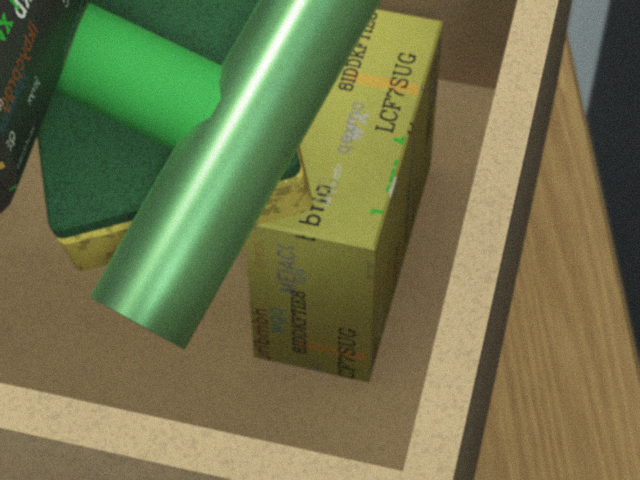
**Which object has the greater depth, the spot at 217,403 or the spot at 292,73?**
spot at 217,403

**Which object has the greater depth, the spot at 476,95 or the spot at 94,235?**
spot at 476,95

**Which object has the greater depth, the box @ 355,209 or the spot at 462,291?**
box @ 355,209

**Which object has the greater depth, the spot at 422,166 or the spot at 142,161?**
spot at 422,166

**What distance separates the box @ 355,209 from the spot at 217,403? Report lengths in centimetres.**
8.3

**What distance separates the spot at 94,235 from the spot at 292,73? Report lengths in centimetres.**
7.1

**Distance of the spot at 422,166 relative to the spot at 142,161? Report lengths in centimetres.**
11.9

